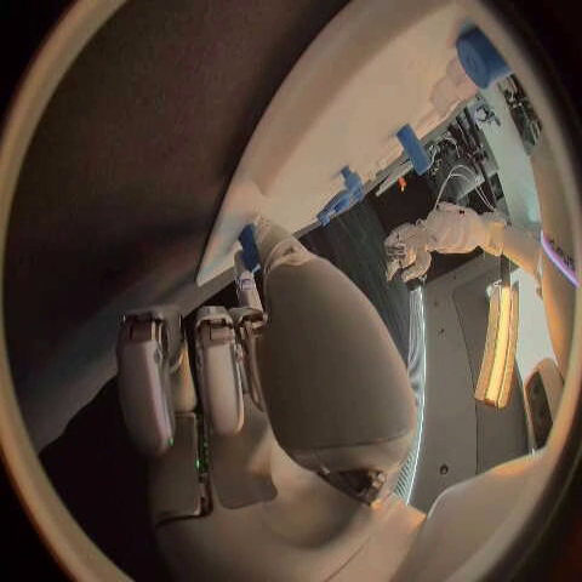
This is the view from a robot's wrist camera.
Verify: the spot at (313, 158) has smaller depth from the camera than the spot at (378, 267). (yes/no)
yes

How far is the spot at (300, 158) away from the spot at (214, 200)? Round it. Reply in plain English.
I'd say 5 cm.

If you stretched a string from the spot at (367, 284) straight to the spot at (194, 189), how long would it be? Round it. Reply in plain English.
roughly 156 cm

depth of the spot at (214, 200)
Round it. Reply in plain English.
8 cm, roughly.

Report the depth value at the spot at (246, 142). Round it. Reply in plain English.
The camera is 6 cm from the spot at (246, 142).

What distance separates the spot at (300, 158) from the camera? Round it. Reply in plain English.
It's about 6 cm away.

